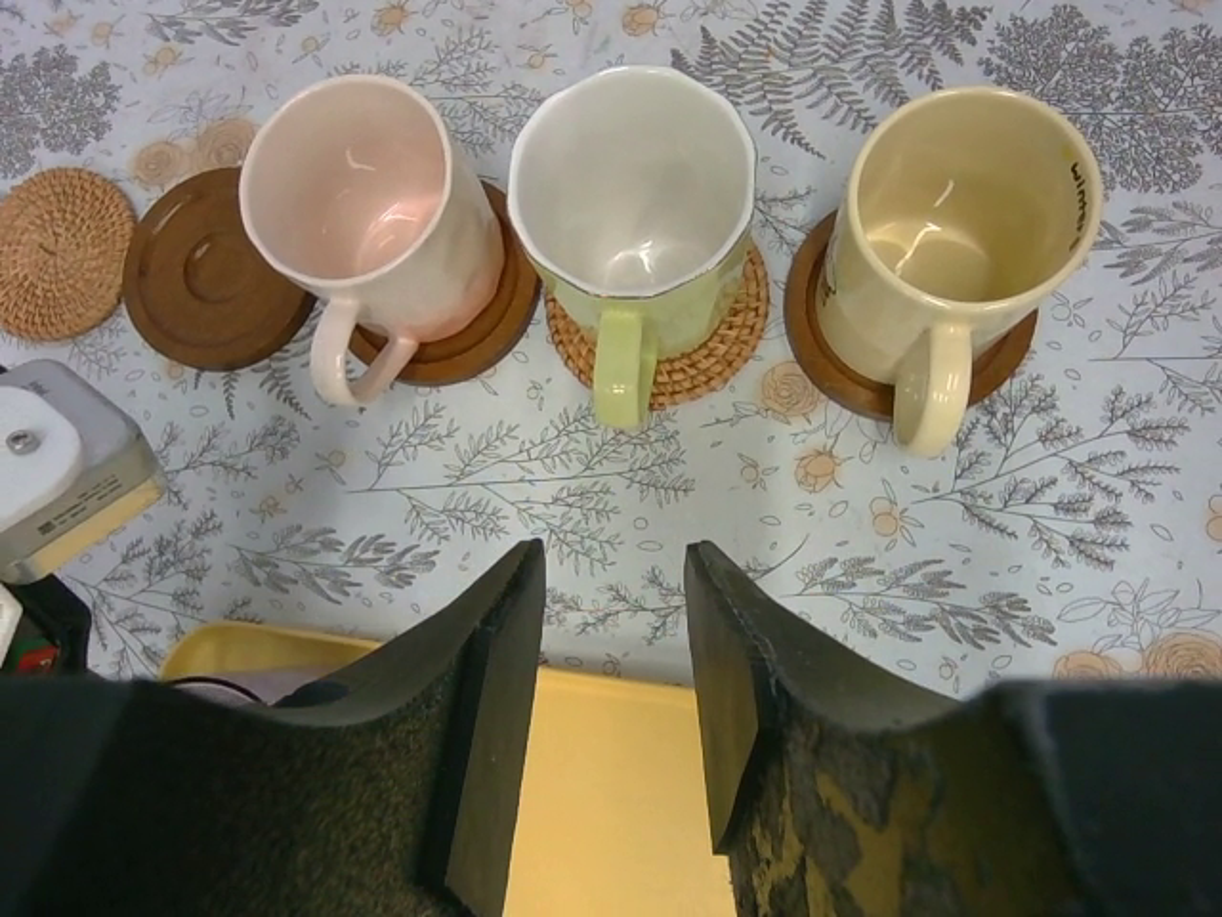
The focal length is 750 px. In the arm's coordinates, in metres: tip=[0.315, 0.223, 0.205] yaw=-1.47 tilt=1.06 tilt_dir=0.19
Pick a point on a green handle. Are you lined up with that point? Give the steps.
Green handle: at (625, 358)
Spot straight below the gripper: (684, 583)
Offset right in the picture ≈ -0.011 m
Offset up in the picture ≈ 0.071 m
Picture right, in the arm's axes = (cos(yaw), sin(yaw)) = (cos(-1.47), sin(-1.47)) = (0.101, -0.995)
Picture up, in the arm's axes = (-sin(yaw), cos(yaw)) = (0.995, 0.101)
Move = offset right × picture right + offset up × picture up = -0.011 × (0.101, -0.995) + 0.071 × (0.995, 0.101) = (0.070, 0.018) m
New position = tip + move = (0.315, 0.223) + (0.070, 0.018) = (0.385, 0.241) m
Distance to move = √(0.070² + 0.018²) = 0.072 m
Lined up (within 0.02 m)? 0.072 ≥ 0.02, so no
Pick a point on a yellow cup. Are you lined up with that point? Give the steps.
Yellow cup: at (634, 163)
Spot straight below the gripper: (684, 583)
Offset right in the picture ≈ -0.012 m
Offset up in the picture ≈ 0.162 m
Picture right, in the arm's axes = (cos(yaw), sin(yaw)) = (cos(-1.47), sin(-1.47)) = (0.101, -0.995)
Picture up, in the arm's axes = (-sin(yaw), cos(yaw)) = (0.995, 0.101)
Move = offset right × picture right + offset up × picture up = -0.012 × (0.101, -0.995) + 0.162 × (0.995, 0.101) = (0.160, 0.028) m
New position = tip + move = (0.315, 0.223) + (0.160, 0.028) = (0.475, 0.251) m
Distance to move = √(0.160² + 0.028²) = 0.162 m
Lined up (within 0.02 m)? 0.162 ≥ 0.02, so no
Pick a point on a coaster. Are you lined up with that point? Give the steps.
Coaster: at (65, 220)
Spot straight below the gripper: (684, 583)
Offset right in the picture ≈ -0.338 m
Offset up in the picture ≈ 0.198 m
Picture right, in the arm's axes = (cos(yaw), sin(yaw)) = (cos(-1.47), sin(-1.47)) = (0.101, -0.995)
Picture up, in the arm's axes = (-sin(yaw), cos(yaw)) = (0.995, 0.101)
Move = offset right × picture right + offset up × picture up = -0.338 × (0.101, -0.995) + 0.198 × (0.995, 0.101) = (0.163, 0.356) m
New position = tip + move = (0.315, 0.223) + (0.163, 0.356) = (0.478, 0.579) m
Distance to move = √(0.163² + 0.356²) = 0.392 m
Lined up (within 0.02 m)? 0.392 ≥ 0.02, so no
